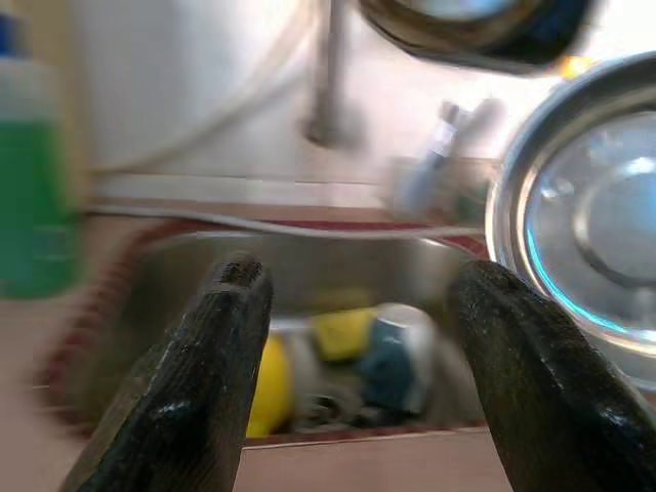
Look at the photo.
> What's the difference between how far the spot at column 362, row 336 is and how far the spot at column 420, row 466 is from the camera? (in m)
0.318 meters.
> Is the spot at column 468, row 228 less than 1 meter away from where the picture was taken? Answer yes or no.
Yes.
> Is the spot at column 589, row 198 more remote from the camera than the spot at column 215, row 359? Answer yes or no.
Yes.
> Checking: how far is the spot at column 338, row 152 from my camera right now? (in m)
0.582 meters.
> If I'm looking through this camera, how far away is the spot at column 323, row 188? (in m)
0.600 meters.
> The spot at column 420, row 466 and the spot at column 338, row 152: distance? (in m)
0.444 meters.
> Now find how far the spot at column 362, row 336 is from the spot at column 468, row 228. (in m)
0.198 meters.
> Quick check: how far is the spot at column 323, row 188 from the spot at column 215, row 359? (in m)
0.546 meters.
